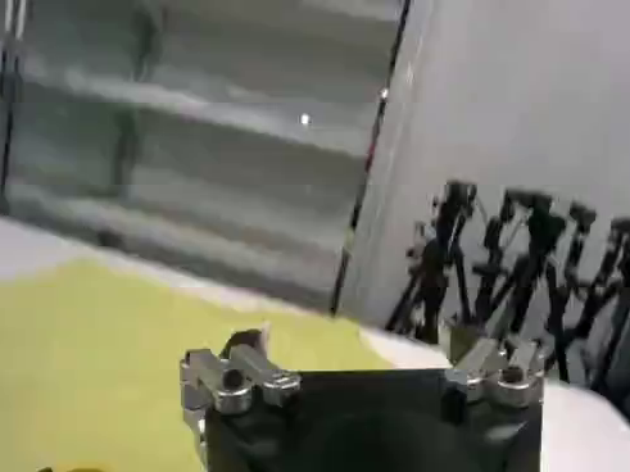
Query: Less than 760 mm from the camera: is that where the shirt at (63, 348) is?
a) No b) Yes
Result: b) Yes
Query: depth from camera for the spot at (348, 101)
a) 265 mm b) 1160 mm c) 433 mm d) 709 mm
Result: b) 1160 mm
Query: Find the depth of the spot at (193, 128).
a) 439 mm b) 744 mm c) 1260 mm
Result: c) 1260 mm
Query: The spot at (270, 150): more than 490 mm from the lens or not?
a) Yes b) No
Result: a) Yes
Query: Please report the distance between the lens and the spot at (262, 22).
a) 1192 mm b) 751 mm
Result: a) 1192 mm
